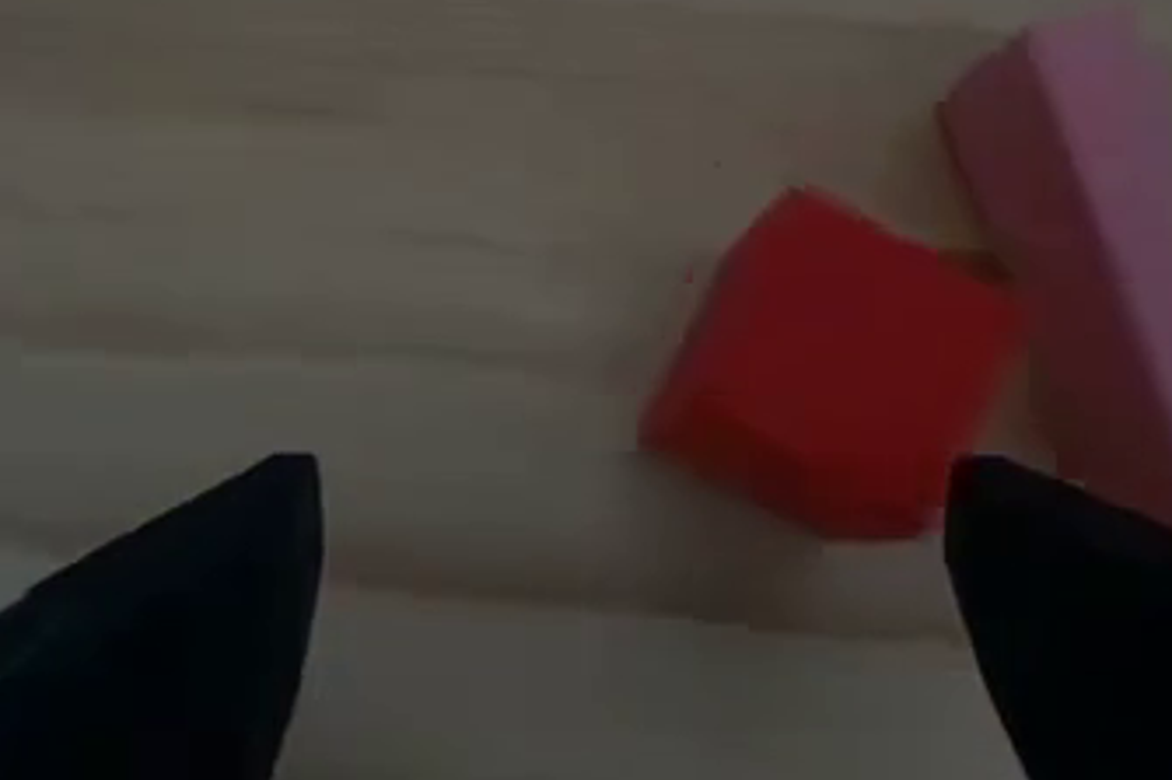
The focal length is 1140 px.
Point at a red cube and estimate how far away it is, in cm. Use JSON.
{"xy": [837, 362], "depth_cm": 12.9}
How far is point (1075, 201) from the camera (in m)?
0.145
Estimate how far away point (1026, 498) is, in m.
0.093
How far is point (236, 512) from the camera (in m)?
0.089
